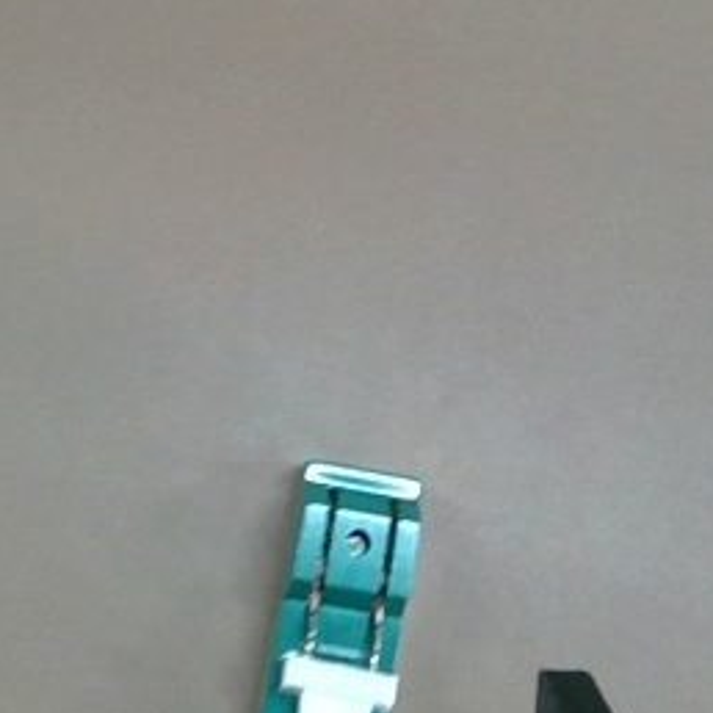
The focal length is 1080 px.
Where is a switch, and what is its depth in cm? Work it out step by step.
Location: (349, 620)
Edges: (275, 634), (400, 657)
Span in pixels = √((400 − 275)² + (657 − 634)²) = 127 px
Physical span ≈ 4.4 cm
Depth = focal length × physical span ÷ span in pixels = 1080 × 4.4 ÷ 127 = 37.4 cm
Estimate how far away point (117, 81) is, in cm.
44.7
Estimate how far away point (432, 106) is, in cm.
45.5
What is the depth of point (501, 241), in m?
0.442
